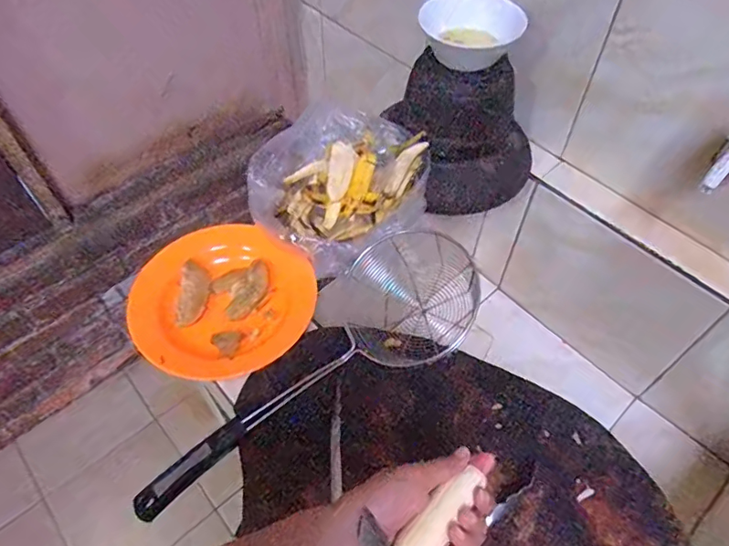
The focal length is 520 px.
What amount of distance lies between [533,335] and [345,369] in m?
0.51

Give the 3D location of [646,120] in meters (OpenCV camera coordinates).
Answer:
(0.359, -0.195, 0.657)

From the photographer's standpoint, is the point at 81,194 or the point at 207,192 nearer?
the point at 81,194

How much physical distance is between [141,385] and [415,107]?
1052mm

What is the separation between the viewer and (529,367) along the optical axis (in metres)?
0.90

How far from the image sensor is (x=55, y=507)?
1208mm

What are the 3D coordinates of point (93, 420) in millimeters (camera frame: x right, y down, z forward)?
(-683, 372, 1300)

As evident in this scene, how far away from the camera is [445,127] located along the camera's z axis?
68.0 centimetres

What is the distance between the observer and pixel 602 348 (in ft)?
2.73

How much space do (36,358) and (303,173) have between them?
3.041 ft

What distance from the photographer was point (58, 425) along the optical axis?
4.202ft

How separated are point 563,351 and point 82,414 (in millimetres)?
1153

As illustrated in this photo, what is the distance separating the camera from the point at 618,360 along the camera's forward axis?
2.692 feet

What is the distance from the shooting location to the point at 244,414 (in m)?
0.50

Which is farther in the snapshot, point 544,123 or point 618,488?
point 544,123

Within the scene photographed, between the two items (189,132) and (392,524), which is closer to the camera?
(392,524)

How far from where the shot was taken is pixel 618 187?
0.72 meters

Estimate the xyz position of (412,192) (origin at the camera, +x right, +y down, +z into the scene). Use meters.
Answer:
(0.061, -0.103, 0.659)

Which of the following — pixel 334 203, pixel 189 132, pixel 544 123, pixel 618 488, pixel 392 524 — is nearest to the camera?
pixel 392 524

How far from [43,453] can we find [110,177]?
69.6cm

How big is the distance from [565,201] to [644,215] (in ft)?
0.36

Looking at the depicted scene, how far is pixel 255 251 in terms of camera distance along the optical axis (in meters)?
0.64

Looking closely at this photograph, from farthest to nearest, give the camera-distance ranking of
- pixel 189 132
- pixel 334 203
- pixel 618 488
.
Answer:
pixel 189 132 > pixel 334 203 > pixel 618 488
